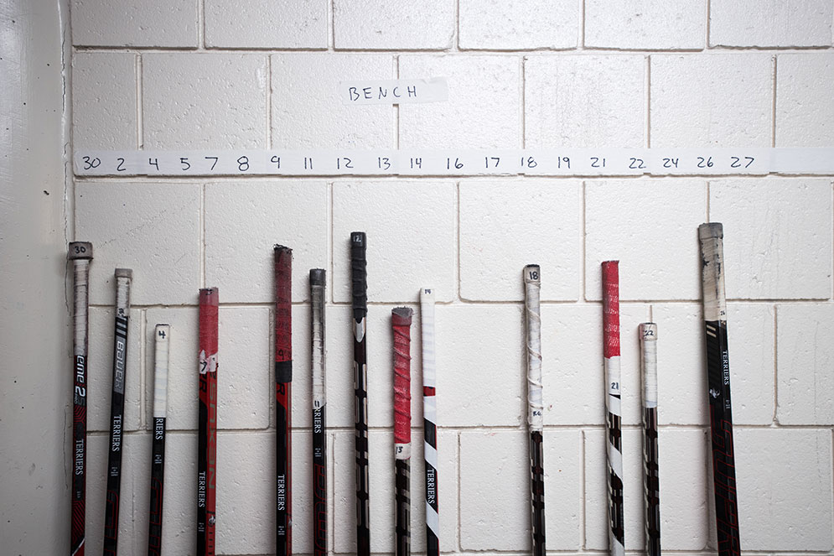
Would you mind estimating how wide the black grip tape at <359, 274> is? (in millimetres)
25 mm
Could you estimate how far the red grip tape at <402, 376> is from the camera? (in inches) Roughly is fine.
Looks like 35 in.
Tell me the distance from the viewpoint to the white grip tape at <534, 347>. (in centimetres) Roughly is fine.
The depth is 89 cm.
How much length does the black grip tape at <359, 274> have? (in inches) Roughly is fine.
Approximately 5 in.
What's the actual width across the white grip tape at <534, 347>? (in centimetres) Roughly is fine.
About 2 cm, judging by the image.
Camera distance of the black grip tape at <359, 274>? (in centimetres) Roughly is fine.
Depth: 89 cm.
